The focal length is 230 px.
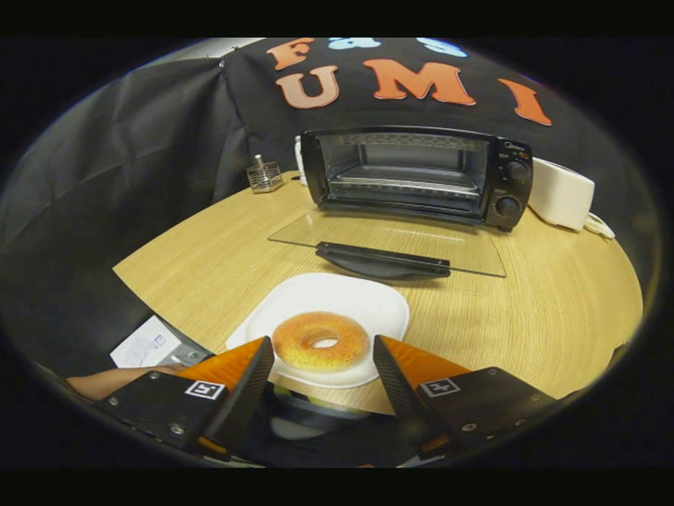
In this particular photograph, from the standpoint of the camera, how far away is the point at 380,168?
50.3 cm

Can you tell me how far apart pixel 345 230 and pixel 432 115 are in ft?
2.076

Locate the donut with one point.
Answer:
[321,341]

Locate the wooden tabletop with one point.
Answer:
(542,295)

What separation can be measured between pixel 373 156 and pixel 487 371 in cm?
56.3

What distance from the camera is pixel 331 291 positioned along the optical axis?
0.836ft

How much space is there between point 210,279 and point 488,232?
44.6 cm

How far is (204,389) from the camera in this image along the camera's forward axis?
0.205ft

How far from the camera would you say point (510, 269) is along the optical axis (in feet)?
0.802

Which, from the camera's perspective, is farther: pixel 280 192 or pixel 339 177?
pixel 280 192

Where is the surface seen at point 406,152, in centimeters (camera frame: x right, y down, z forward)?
(16.5, -27.2, 47.6)

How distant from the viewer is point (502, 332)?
178 mm

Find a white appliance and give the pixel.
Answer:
(562,193)

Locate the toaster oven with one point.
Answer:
[416, 176]

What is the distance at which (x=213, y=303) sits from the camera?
0.259 metres

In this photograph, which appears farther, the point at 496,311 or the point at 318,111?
the point at 318,111

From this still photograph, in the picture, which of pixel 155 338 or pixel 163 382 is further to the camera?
pixel 155 338

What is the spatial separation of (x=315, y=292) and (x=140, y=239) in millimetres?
978

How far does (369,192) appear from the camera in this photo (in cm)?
38.9

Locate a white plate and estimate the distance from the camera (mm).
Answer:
(359, 299), 241 mm

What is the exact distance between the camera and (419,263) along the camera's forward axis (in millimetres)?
227

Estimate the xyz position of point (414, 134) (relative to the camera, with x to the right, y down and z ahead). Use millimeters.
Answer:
(116, -200, 283)
